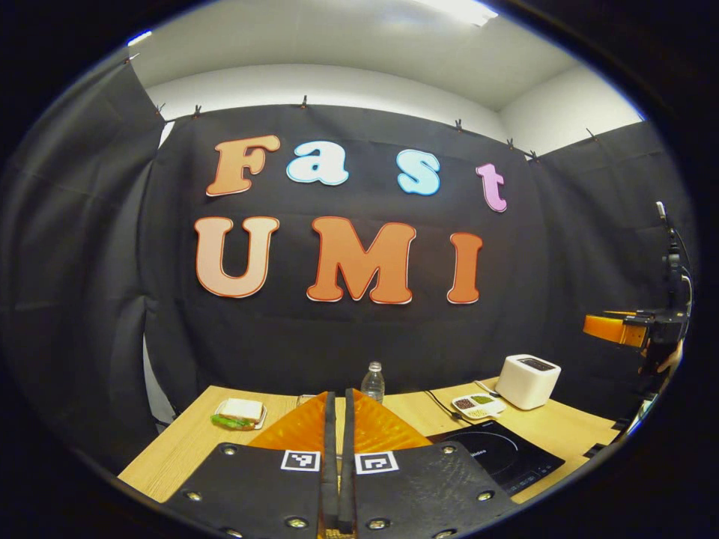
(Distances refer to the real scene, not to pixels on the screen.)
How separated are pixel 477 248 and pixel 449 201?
225 mm

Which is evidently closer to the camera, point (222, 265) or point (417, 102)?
point (222, 265)

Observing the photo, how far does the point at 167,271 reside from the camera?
0.70 metres

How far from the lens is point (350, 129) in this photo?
81.6 cm

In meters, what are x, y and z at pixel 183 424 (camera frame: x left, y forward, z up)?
(0.443, 0.358, -0.460)

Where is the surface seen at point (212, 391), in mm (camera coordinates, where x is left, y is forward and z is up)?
(480, 588, -463)

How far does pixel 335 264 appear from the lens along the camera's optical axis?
78.8 cm

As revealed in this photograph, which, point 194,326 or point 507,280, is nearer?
point 194,326

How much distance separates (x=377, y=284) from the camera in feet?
2.64

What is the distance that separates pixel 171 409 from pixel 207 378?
0.26m

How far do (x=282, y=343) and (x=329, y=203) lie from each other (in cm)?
57.7

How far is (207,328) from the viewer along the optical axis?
0.73 meters

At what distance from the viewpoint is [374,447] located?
0.07 metres

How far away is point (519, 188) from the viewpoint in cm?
86.1

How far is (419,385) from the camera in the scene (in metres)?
0.82

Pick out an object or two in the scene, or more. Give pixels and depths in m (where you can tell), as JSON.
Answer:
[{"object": "small bean tray", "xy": [478, 405], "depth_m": 0.564}, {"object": "white toaster", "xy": [527, 380]}, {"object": "table", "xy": [181, 457]}, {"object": "water bottle", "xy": [372, 382]}, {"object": "cooktop", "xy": [503, 453]}, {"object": "sandwich dish", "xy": [240, 412], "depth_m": 0.453}]

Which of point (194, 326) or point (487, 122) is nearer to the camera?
point (194, 326)

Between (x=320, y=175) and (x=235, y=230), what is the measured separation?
37.9cm
